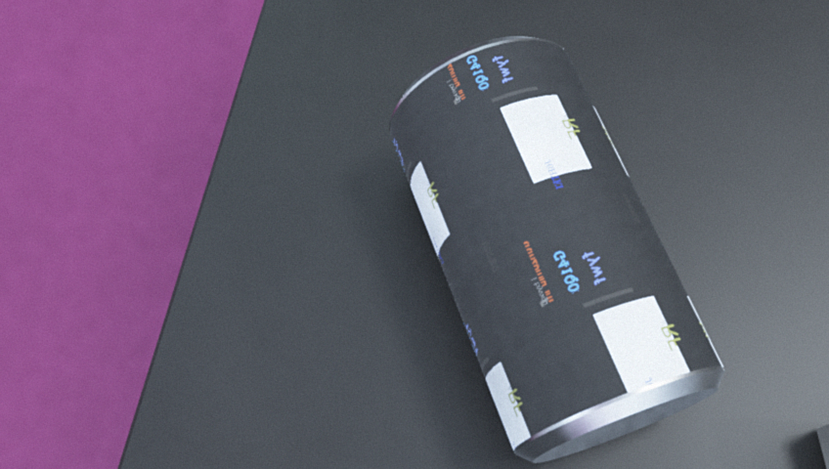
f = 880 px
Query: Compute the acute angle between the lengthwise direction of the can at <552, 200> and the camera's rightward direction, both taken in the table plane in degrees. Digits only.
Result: 70
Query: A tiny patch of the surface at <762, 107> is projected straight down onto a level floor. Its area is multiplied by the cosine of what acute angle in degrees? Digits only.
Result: 0
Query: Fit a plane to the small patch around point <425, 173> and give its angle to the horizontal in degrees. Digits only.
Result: 62
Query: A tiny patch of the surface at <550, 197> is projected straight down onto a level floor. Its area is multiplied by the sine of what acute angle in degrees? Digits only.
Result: 88
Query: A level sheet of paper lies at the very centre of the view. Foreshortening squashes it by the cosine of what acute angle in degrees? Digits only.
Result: 21
